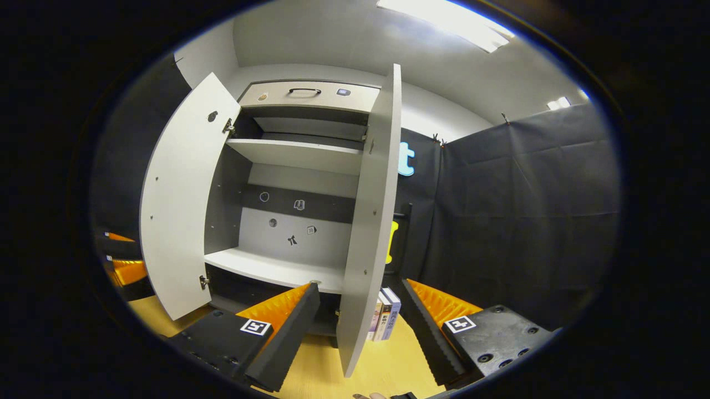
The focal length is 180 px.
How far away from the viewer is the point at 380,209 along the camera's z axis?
0.220 m

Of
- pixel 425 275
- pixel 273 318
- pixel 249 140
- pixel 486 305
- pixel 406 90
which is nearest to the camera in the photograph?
pixel 273 318

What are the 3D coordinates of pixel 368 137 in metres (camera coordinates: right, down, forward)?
(0.032, -0.203, 0.443)

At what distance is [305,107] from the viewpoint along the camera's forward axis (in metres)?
0.481

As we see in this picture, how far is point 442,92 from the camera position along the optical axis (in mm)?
1705

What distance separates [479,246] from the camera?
76.9cm

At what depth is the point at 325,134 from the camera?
70.3 centimetres

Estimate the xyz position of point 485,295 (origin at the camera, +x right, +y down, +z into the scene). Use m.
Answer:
(0.675, 0.545, 0.621)

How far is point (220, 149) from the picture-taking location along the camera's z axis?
41.8 cm

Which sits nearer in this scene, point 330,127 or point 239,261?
point 239,261

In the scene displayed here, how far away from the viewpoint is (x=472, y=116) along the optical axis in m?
1.805

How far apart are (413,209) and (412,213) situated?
0.083ft

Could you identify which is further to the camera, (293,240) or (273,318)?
(293,240)

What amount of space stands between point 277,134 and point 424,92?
2.001 m

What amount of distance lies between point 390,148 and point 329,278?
50.0 cm

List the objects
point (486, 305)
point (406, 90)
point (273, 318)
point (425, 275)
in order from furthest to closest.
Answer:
point (406, 90) → point (425, 275) → point (486, 305) → point (273, 318)

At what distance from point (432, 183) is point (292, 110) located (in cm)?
101.8

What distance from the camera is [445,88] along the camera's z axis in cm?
162.4

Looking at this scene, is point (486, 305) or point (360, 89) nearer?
point (360, 89)

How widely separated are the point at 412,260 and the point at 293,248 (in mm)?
817

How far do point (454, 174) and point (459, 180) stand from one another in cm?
6.6

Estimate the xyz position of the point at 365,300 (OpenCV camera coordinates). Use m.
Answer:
(0.013, 0.145, 0.202)

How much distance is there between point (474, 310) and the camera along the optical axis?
0.072 meters
